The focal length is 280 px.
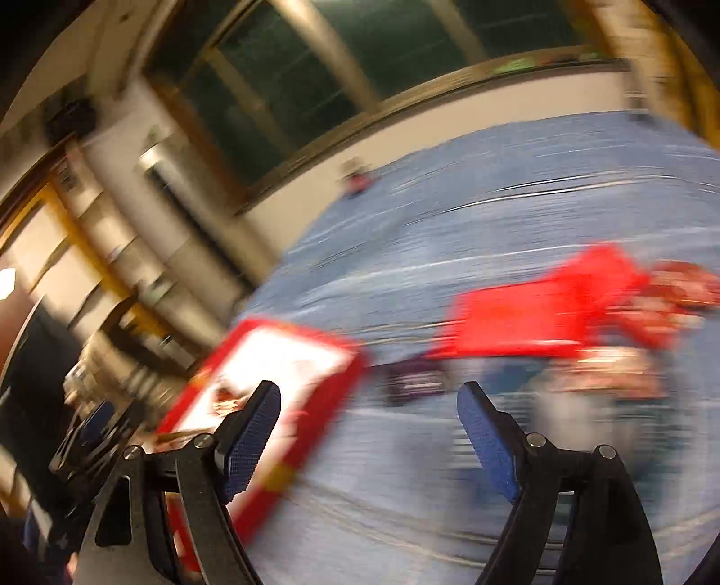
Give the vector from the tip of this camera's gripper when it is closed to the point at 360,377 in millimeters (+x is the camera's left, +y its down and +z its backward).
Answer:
(7, 22, -105)

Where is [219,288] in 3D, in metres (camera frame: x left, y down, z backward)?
(1.207, -0.178, -2.031)

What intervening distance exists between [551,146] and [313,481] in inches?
18.10

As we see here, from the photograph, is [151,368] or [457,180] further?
[151,368]

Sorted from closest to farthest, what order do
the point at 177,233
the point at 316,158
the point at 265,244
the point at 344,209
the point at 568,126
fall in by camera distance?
1. the point at 568,126
2. the point at 344,209
3. the point at 316,158
4. the point at 177,233
5. the point at 265,244

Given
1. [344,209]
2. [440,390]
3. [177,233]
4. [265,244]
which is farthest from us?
[265,244]

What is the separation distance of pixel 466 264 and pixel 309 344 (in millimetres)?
183

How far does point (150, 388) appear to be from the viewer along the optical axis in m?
0.63

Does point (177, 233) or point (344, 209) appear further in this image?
point (177, 233)

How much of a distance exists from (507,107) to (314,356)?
128.3 centimetres

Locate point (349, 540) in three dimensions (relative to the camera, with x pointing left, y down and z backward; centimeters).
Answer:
(1.2, 15.0, -13.3)

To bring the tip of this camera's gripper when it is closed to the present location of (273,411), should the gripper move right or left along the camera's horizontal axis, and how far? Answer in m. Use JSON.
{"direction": "left", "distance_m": 0.039}

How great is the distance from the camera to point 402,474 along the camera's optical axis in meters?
0.15

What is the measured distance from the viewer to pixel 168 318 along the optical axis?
1759 millimetres

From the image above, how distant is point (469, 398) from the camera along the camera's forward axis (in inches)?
3.98

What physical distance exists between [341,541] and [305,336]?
20.6 cm

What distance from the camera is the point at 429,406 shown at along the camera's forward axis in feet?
0.60

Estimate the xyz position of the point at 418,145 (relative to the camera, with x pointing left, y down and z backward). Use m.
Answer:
(-0.251, -0.811, -1.173)

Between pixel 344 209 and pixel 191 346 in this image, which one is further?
pixel 191 346

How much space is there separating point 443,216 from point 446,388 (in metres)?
0.19

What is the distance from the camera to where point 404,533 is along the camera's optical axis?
12.4 centimetres

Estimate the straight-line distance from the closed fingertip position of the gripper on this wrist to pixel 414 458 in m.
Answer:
0.07

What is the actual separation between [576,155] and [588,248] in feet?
0.48

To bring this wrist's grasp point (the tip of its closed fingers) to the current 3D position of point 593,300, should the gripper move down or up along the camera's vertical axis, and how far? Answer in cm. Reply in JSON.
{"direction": "up", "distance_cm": 4.3}

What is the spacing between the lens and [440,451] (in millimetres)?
154

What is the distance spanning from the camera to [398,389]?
0.20 meters

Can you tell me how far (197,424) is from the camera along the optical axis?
30.7cm
